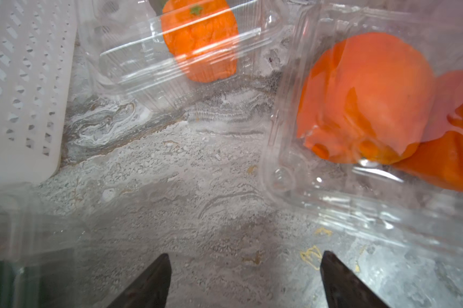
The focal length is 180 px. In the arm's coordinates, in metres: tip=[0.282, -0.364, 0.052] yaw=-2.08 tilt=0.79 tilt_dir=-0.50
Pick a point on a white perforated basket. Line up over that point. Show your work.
White perforated basket: at (32, 26)
Where the gripper would land: (247, 249)
Gap right in the picture ≈ -0.233 m
Gap up in the picture ≈ 0.211 m
Picture right, in the arm's axes = (cos(yaw), sin(yaw)) = (cos(-2.08), sin(-2.08)) = (-0.487, -0.873)
Picture up, in the arm's axes = (-sin(yaw), cos(yaw)) = (0.873, -0.487)
Move = gap right × picture right + gap up × picture up = -0.233 × (-0.487, -0.873) + 0.211 × (0.873, -0.487) = (0.298, 0.101) m
Goal = tip + move = (0.282, -0.364) + (0.298, 0.101) = (0.580, -0.263) m
Distance to move = √(0.298² + 0.101²) = 0.315 m
Lined up to begin with (within 0.02 m)? 0.315 ≥ 0.02, so no
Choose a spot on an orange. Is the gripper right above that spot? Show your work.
Orange: at (198, 24)
Where the gripper would land: (247, 249)
Gap right in the picture ≈ -0.035 m
Gap up in the picture ≈ 0.150 m
Picture right, in the arm's axes = (cos(yaw), sin(yaw)) = (cos(-2.08), sin(-2.08)) = (-0.487, -0.873)
Picture up, in the arm's axes = (-sin(yaw), cos(yaw)) = (0.873, -0.487)
Move = gap right × picture right + gap up × picture up = -0.035 × (-0.487, -0.873) + 0.150 × (0.873, -0.487) = (0.148, -0.042) m
Goal = tip + move = (0.282, -0.364) + (0.148, -0.042) = (0.430, -0.406) m
Distance to move = √(0.148² + (-0.042)²) = 0.154 m
Lined up (within 0.02 m)? 0.154 ≥ 0.02, so no
